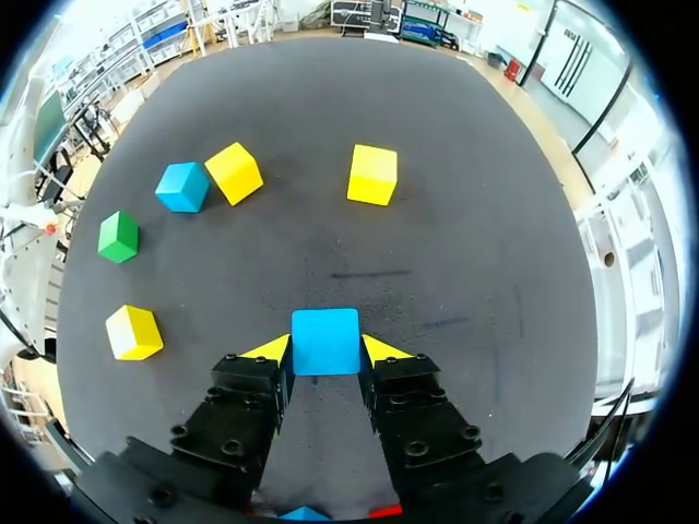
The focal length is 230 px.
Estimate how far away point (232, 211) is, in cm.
16.2
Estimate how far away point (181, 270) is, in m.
0.14
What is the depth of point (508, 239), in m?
0.16
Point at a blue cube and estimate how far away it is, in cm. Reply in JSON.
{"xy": [324, 342], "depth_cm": 9.7}
